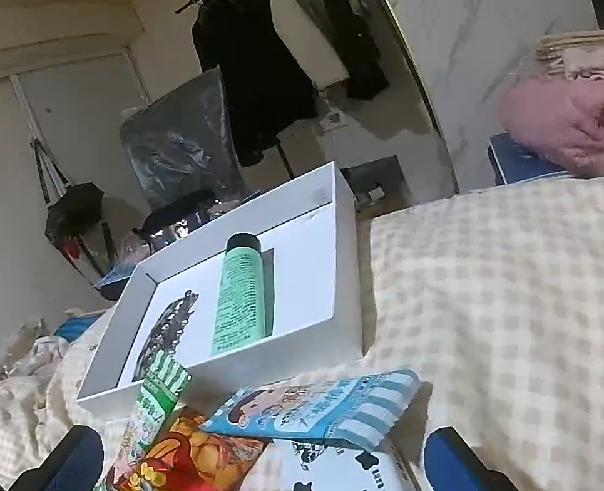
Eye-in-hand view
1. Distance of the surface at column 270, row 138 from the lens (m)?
1.673
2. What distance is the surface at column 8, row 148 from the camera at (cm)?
135.4
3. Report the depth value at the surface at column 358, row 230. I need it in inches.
12.7
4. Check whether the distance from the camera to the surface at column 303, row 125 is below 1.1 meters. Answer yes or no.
No.
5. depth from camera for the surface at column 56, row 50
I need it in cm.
151.7
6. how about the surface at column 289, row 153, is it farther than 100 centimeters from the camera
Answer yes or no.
Yes.
